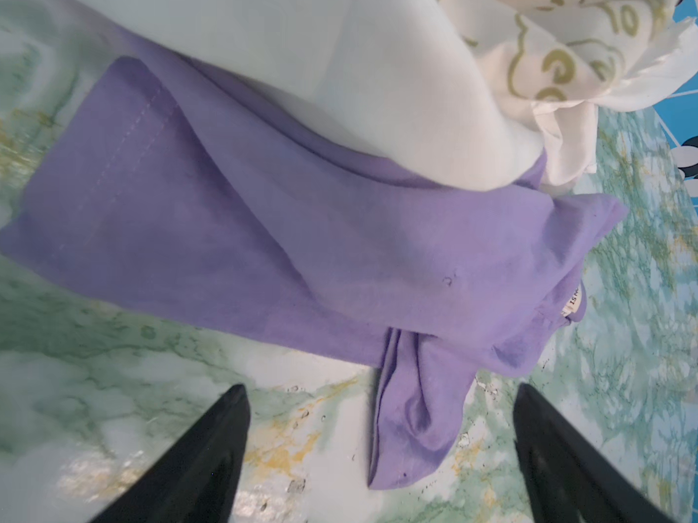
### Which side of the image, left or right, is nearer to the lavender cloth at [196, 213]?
left

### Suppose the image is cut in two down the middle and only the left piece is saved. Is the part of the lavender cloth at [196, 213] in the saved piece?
yes

